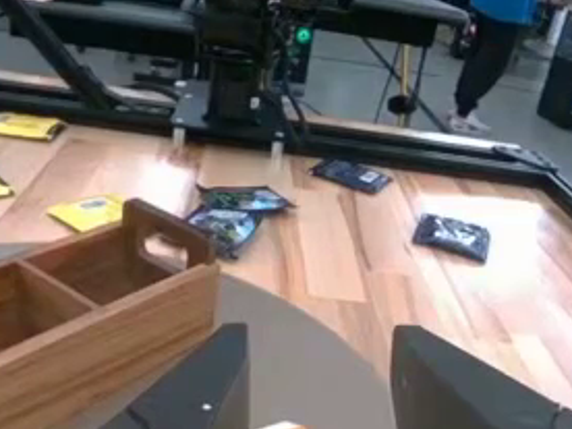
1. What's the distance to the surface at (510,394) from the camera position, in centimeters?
7.9 cm from the camera.
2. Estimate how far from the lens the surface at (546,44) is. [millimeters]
Depth: 5835 mm.
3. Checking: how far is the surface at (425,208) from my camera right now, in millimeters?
I'd say 664 mm.
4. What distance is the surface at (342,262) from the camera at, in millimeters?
The surface at (342,262) sits about 524 mm away.
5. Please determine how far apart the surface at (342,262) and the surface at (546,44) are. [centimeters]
Somewhere around 592.6 cm.
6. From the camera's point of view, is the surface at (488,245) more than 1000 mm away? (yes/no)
No.
